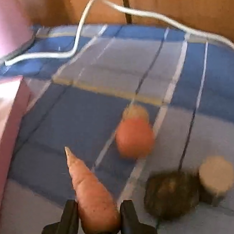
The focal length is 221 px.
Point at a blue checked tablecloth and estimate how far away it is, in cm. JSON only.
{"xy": [228, 97], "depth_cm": 23.3}
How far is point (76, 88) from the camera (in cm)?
29.0
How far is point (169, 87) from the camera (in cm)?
26.1
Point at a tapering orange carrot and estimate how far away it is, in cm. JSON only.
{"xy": [92, 196], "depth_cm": 11.4}
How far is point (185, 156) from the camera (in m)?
0.199
